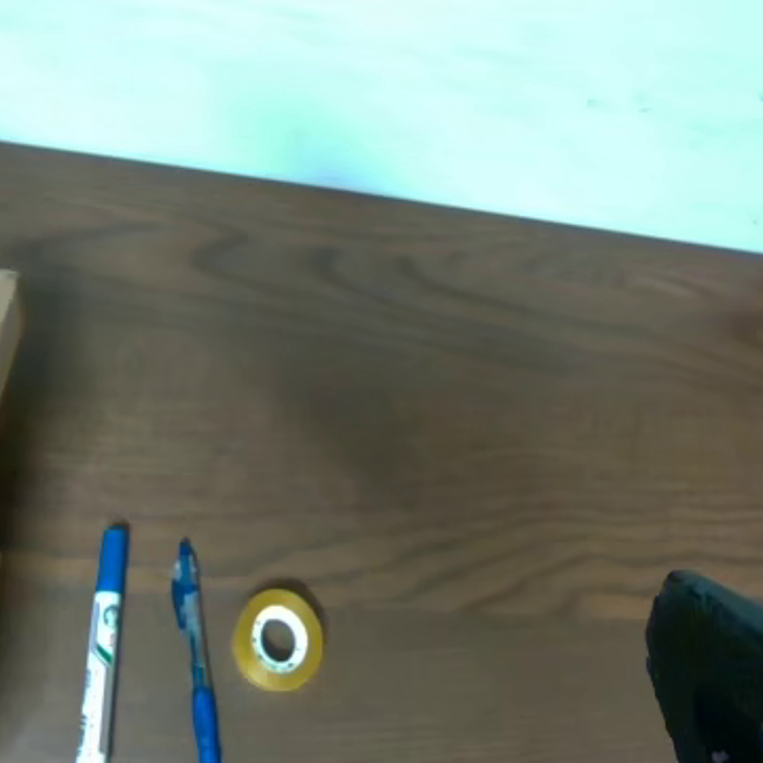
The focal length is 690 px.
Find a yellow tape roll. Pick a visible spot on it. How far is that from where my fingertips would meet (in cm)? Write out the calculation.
Where the fingertips would meet: at (308, 630), depth ≈ 9.5 cm
Yellow tape roll: at (276, 670), depth ≈ 40.5 cm
Forward = object depth - fingertip depth = 40.5 - 9.5 = 31.0 cm
Right of the fingertips ≈ -1.9 cm
Down from the fingertips ≈ 13.8 cm
Distance = √(forward² + right² + down²) = √(31.0² + (-1.9)² + 13.8²) = 34.0 cm
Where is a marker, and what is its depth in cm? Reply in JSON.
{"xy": [100, 660], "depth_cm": 39.2}
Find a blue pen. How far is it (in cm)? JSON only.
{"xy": [185, 594], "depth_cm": 42.7}
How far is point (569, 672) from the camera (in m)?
0.451
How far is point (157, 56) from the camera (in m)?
0.492
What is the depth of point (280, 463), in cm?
48.1
